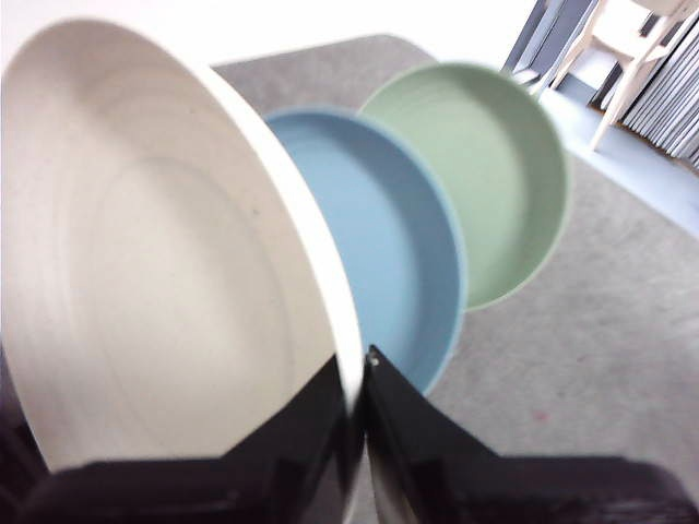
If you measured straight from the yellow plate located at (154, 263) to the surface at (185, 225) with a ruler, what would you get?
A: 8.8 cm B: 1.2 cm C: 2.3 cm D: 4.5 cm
C
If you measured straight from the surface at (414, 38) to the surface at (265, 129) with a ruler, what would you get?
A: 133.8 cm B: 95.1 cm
B
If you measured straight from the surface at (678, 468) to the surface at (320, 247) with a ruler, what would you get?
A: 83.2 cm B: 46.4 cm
B
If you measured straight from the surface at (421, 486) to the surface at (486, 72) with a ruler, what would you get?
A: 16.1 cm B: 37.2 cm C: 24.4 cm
B
